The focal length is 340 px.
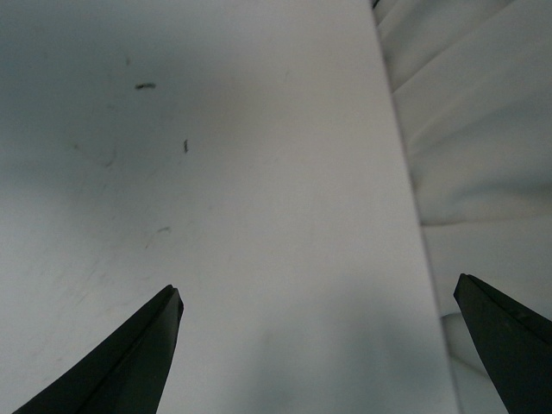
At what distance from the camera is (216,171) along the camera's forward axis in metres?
0.280

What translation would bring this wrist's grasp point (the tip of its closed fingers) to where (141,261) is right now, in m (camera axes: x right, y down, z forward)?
(-0.103, 0.013, 0.143)

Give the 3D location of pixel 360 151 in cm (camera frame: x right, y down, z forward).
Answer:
(8.4, -6.0, 34.2)

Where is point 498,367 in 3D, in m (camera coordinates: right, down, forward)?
(0.055, 0.039, 0.085)

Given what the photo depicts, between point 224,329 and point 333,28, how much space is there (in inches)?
12.38

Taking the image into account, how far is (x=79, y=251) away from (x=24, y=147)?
7.8 centimetres

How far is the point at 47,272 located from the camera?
218 mm

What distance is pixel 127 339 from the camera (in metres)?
0.076

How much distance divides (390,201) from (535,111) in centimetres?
14.7

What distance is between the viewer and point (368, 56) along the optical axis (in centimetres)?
37.1

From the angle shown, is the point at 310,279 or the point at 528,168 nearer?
the point at 528,168

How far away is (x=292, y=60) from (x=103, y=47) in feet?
0.542

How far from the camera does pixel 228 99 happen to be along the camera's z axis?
29.7 centimetres

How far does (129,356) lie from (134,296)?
0.590 ft

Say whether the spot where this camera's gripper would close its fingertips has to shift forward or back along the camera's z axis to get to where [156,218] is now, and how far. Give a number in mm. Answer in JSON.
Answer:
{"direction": "forward", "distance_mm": 153}

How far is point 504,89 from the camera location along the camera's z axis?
23.2 centimetres

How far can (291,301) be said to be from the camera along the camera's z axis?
28.4 centimetres

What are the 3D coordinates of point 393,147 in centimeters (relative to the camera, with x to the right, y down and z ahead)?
(12.3, -6.6, 35.9)

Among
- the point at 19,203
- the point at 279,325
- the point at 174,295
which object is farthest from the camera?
the point at 279,325

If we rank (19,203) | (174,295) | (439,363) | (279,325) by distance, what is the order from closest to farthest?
(174,295) → (19,203) → (279,325) → (439,363)

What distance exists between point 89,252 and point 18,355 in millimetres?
71

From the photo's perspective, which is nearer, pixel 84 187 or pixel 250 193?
pixel 84 187

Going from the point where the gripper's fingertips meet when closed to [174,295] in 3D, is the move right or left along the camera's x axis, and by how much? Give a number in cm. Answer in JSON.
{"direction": "left", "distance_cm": 3.7}

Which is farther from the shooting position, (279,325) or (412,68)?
(412,68)

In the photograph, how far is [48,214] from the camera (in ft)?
0.736

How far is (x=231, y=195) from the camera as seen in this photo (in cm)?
28.1

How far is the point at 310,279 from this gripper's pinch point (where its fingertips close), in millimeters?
198
